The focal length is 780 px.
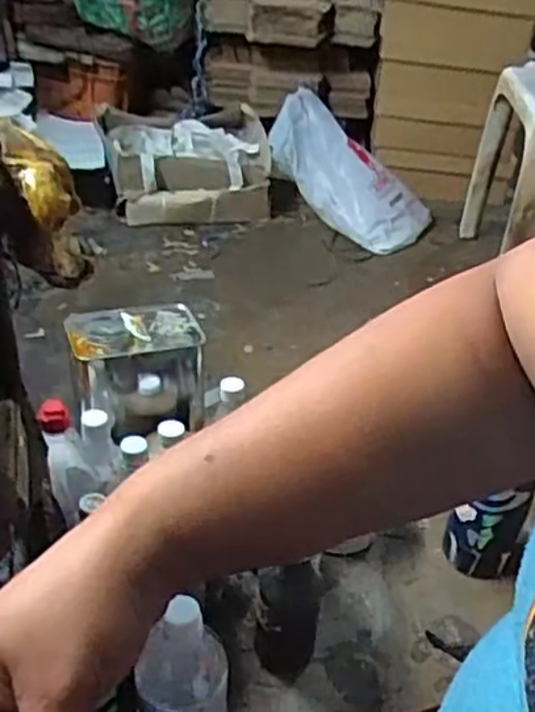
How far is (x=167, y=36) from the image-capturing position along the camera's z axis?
180.5 cm

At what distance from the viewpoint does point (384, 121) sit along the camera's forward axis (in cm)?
184.8

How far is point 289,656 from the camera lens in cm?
85.0

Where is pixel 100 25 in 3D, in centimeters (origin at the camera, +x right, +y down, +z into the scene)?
(-35.8, -71.2, 179.0)

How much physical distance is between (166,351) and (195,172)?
864mm

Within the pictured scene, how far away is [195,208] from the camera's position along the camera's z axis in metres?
1.716

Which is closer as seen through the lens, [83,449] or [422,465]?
[422,465]

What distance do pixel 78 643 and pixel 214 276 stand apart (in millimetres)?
1319

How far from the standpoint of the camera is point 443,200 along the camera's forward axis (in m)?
1.950

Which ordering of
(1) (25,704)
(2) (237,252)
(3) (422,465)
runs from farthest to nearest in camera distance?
1. (2) (237,252)
2. (3) (422,465)
3. (1) (25,704)

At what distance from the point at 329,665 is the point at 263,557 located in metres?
0.586

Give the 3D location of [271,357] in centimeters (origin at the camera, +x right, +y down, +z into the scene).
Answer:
(0.8, 0.5, 138.7)

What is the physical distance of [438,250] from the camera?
1.710m

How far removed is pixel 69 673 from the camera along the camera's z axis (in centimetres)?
28.0

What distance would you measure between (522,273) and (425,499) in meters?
0.106

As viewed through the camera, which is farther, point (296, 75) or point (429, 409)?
point (296, 75)

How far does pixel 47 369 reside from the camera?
50.53 inches

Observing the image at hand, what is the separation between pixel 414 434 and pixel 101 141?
5.161 ft

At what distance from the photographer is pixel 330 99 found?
1.818 metres

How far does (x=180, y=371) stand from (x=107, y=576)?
31.03 inches

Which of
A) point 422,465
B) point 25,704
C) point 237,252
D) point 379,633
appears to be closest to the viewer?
point 25,704

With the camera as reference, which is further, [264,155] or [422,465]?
[264,155]

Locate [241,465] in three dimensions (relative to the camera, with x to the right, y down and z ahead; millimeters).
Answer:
(-10, 44, 310)
